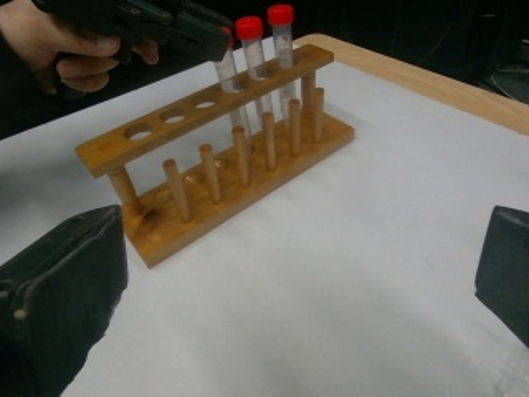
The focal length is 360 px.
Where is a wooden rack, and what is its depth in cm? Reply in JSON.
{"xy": [172, 214], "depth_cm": 30.4}
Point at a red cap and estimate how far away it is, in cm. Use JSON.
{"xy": [248, 25], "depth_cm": 28.0}
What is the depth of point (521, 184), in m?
0.31
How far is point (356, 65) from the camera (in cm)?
54.6
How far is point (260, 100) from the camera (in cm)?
32.6
